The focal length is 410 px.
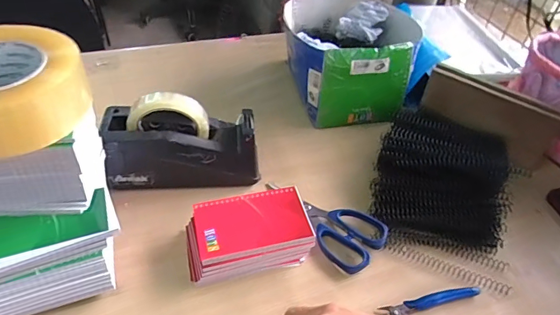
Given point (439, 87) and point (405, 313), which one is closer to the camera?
point (405, 313)

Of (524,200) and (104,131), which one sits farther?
(524,200)

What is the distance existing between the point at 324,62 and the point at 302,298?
33.8 cm

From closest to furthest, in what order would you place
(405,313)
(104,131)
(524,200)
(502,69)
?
(405,313) → (104,131) → (524,200) → (502,69)

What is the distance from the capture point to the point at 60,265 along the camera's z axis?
1.351ft

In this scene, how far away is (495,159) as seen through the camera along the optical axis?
0.566 metres

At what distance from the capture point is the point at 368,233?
0.530 metres

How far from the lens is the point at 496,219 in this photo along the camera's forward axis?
1.737 ft

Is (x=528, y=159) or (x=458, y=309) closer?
(x=458, y=309)

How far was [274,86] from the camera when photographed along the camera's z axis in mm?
788

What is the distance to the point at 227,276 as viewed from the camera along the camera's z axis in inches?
18.52

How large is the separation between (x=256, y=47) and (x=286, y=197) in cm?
45.9

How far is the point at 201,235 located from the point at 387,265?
228 mm

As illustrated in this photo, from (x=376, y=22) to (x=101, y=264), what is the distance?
23.40 inches

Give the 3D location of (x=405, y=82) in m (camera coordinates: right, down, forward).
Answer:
(0.206, -0.123, 0.662)

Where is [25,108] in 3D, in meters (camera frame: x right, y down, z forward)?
(-0.210, -0.041, 0.345)

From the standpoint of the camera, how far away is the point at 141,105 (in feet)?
1.694

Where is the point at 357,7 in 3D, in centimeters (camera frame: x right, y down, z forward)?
(14.2, -27.5, 74.0)

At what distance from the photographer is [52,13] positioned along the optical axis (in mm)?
2028

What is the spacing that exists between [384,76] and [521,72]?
28.1 centimetres

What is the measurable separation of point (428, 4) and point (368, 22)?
0.417m

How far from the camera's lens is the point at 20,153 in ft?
1.161

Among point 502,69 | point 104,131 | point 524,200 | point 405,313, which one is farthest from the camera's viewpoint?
point 502,69
